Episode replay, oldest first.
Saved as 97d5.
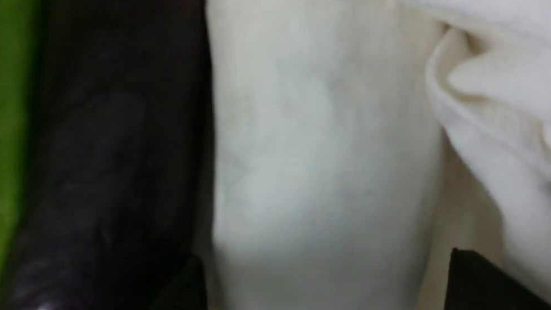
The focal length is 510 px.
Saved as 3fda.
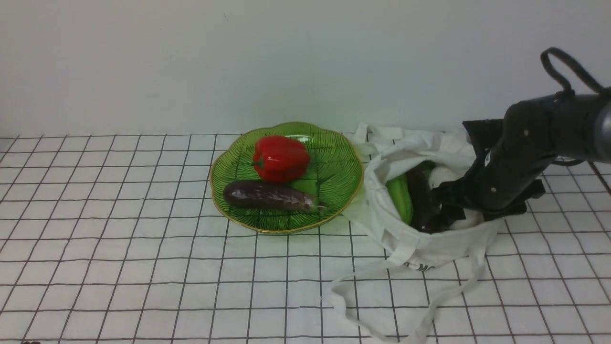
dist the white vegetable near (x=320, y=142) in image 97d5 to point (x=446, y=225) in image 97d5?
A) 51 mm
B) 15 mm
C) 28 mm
A)

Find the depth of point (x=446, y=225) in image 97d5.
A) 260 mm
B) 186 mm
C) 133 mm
C)

